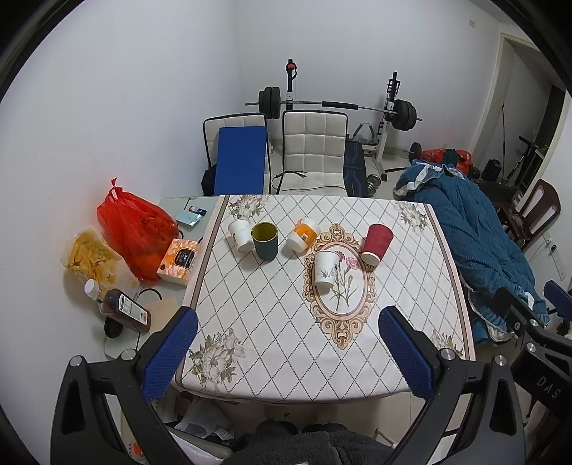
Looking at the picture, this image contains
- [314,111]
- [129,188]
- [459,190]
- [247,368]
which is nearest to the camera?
[247,368]

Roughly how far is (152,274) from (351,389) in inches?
25.94

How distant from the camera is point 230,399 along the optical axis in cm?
46.2

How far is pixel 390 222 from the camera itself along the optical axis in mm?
751

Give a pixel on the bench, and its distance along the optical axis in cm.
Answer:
[268,322], 55.1 cm

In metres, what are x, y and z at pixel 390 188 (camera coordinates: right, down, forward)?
(1.032, -0.546, 1.995)

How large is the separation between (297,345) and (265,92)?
1.959m

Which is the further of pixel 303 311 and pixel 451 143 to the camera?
pixel 451 143

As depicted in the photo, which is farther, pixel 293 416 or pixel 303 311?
pixel 293 416

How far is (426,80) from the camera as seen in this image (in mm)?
1533

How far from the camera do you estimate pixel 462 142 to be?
6.676 feet

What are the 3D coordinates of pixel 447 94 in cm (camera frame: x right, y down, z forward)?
(185.0, -172.5, 158.4)

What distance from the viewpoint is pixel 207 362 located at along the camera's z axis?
480mm

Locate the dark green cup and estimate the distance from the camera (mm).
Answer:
(265, 240), 639 mm

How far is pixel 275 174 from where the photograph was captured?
1.622m

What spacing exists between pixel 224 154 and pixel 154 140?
0.510 m

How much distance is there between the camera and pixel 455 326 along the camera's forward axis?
500 mm

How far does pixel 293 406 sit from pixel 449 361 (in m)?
1.213

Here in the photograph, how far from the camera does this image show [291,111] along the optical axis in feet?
3.780
